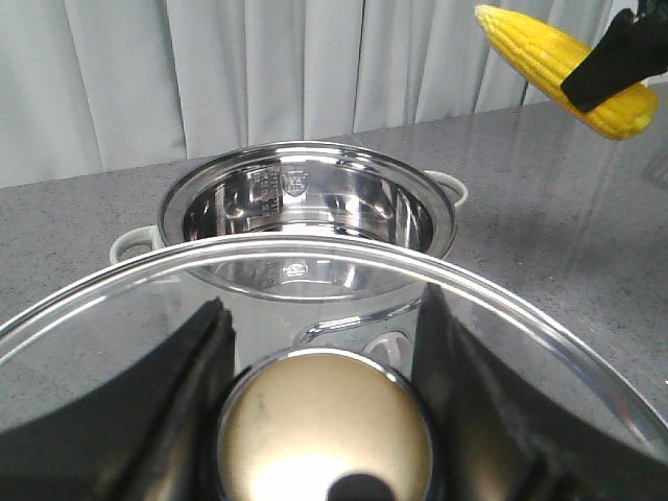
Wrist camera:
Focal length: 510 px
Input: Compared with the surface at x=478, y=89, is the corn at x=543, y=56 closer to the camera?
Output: Yes.
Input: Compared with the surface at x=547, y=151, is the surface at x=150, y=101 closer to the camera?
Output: Yes.
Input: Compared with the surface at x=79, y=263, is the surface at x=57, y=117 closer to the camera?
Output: No.
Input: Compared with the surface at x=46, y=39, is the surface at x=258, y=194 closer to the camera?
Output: Yes.
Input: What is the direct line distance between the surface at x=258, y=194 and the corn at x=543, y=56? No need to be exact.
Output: 0.28 m.
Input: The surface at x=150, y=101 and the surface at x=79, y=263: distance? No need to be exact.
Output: 0.26 m.
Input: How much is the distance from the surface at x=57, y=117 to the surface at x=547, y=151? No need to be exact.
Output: 0.73 m.
